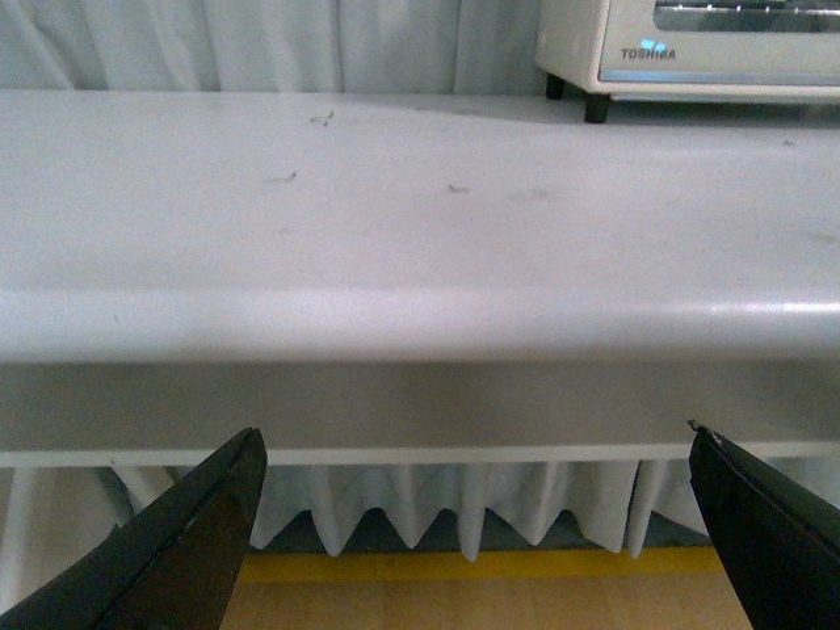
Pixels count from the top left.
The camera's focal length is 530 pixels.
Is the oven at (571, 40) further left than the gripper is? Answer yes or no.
No

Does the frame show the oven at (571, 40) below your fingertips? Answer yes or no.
No

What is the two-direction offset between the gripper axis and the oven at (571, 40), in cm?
12.1 cm to the right / 5.6 cm up

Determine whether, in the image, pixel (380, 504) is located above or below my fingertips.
Below

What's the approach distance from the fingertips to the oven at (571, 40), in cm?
42.6 cm

